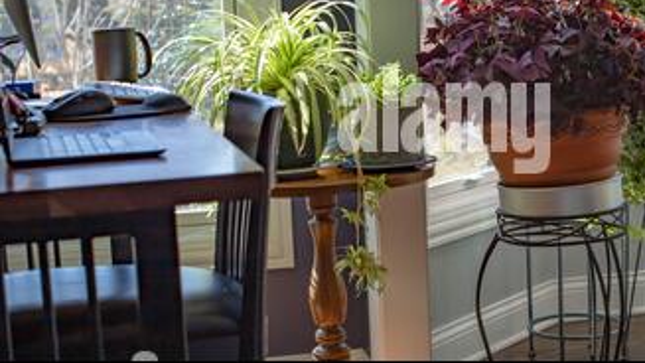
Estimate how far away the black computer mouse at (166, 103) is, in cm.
210.0
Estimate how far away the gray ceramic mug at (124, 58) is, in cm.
250.6
